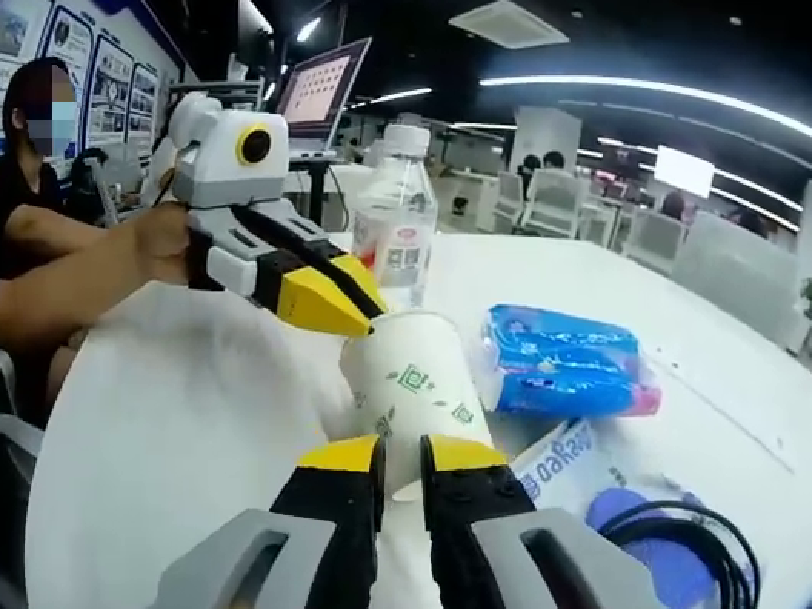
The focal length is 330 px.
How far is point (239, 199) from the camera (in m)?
0.196
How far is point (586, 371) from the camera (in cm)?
18.9
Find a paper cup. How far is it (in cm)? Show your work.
Location: (406, 371)
Edge pixels: (357, 419), (472, 385)
Apparent span = sqrt((472 - 357)^2 + (419 - 385)^2) = 120 px
True span ≈ 5.7 cm
Depth = focal length * true span / apparent span = 330 * 5.7 / 120 = 15.7 cm
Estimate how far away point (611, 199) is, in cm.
279.0
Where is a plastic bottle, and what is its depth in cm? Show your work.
Location: (396, 208)
Edge pixels: (354, 217), (435, 217)
Apparent span = 435 - 354 = 81 px
True span ≈ 5.7 cm
Depth = focal length * true span / apparent span = 330 * 5.7 / 81 = 23.2 cm
